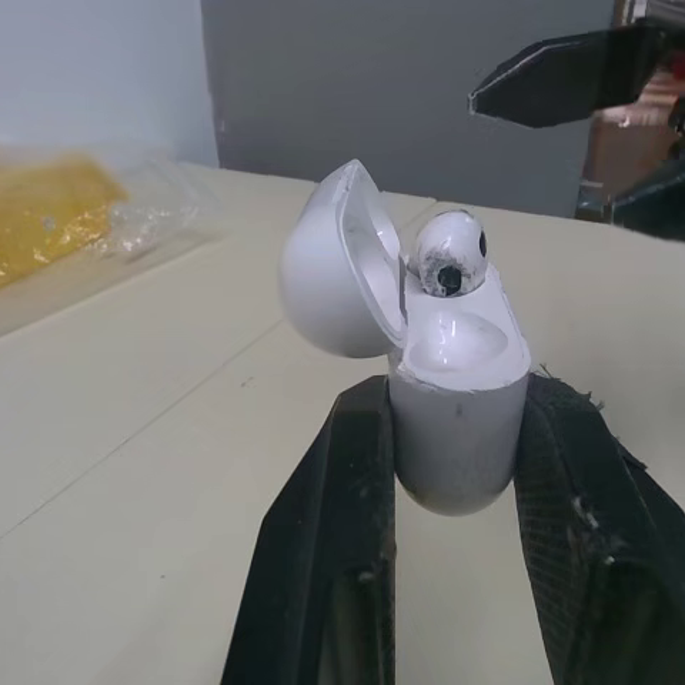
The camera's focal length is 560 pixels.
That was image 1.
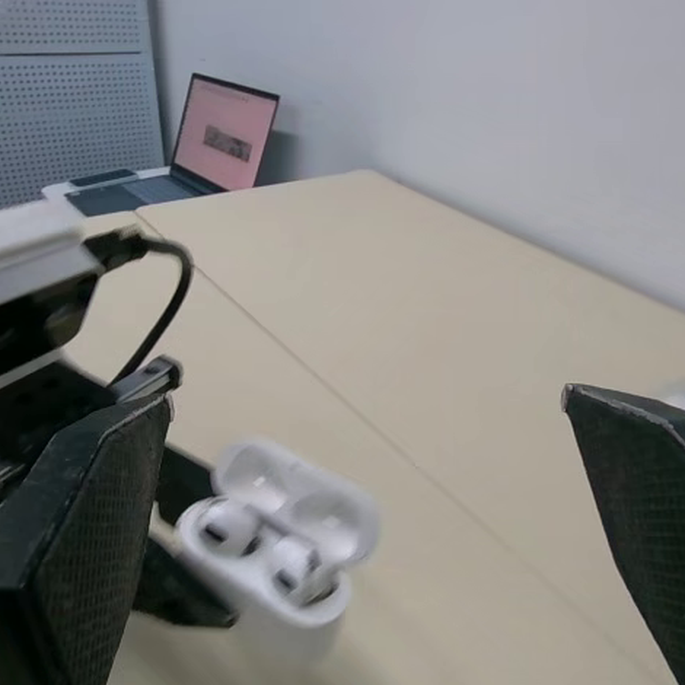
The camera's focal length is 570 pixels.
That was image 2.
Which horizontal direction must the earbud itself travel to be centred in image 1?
Left.

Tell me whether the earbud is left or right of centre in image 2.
Left.

